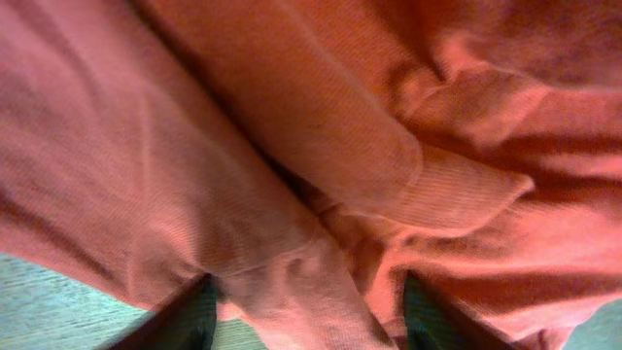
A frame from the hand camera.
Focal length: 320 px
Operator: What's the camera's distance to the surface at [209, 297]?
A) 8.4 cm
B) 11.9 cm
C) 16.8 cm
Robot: A
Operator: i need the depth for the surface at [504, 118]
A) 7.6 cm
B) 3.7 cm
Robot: A
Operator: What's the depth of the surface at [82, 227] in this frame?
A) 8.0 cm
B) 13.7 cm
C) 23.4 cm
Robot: A
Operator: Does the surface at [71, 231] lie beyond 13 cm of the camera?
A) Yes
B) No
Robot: B
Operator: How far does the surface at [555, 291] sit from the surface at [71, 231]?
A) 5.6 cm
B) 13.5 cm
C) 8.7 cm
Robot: B
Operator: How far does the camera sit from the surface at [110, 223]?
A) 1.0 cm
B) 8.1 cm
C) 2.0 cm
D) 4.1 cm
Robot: B
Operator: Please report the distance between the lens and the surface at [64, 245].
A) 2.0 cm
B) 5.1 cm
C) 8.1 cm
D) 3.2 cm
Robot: C
